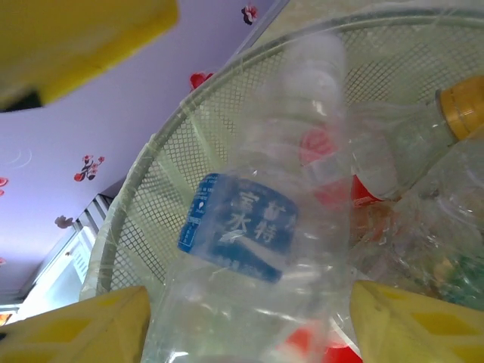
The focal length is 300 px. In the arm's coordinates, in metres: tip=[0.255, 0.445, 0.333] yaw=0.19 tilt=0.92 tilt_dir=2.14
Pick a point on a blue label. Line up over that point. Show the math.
Blue label: pixel (249, 227)
Where the gripper would land: (298, 298)
Gap right in the image ≈ -0.018 m
Gap up in the image ≈ 0.033 m
Image right, in the arm's axes = (cos(yaw), sin(yaw)) = (cos(0.19), sin(0.19)) = (0.982, 0.189)
Image up, in the arm's axes = (-sin(yaw), cos(yaw)) = (-0.189, 0.982)
Move = gap right · image right + gap up · image up = -0.018 · (0.982, 0.189) + 0.033 · (-0.189, 0.982) = (-0.024, 0.029) m
Target = tip + move = (0.255, 0.445) + (-0.024, 0.029) = (0.231, 0.474) m
Distance to move = √((-0.024)² + 0.029²) = 0.038 m
Already lined up (within 0.02 m)? 0.038 ≥ 0.02, so no
